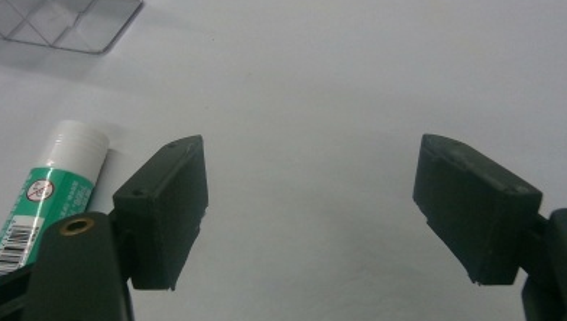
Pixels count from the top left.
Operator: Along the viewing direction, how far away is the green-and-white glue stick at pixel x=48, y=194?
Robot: 13.2cm
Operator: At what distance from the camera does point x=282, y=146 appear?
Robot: 15.8cm
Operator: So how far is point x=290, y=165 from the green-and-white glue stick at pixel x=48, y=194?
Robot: 10.5cm
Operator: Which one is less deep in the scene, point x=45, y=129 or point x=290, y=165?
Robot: point x=290, y=165
